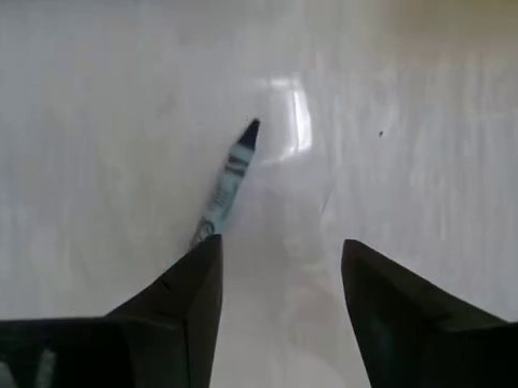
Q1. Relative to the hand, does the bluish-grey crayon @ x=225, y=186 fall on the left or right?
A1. Left.

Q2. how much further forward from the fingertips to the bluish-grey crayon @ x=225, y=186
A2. Roughly 40 millimeters.

